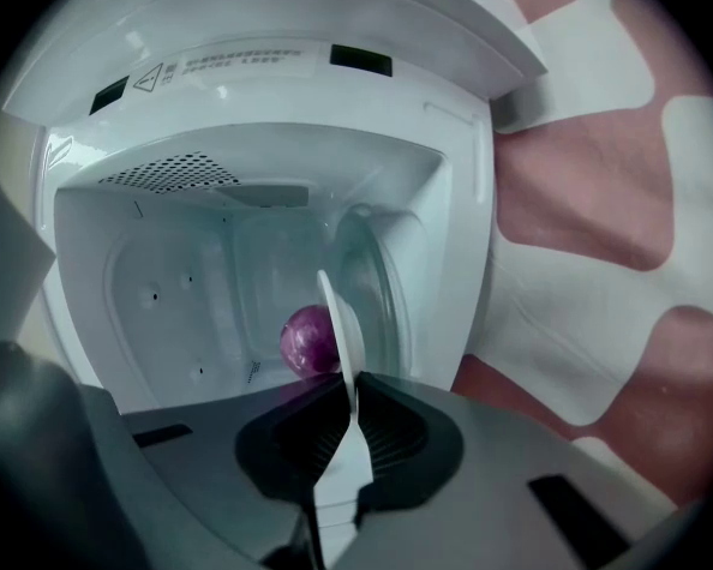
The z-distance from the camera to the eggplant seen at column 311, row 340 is 4.2 in.
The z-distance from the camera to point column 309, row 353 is 4.2 in.
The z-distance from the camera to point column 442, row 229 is 2.7 in.
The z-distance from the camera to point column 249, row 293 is 10.9 in.
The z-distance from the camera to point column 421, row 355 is 3.3 in.
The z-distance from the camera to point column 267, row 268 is 10.7 in.
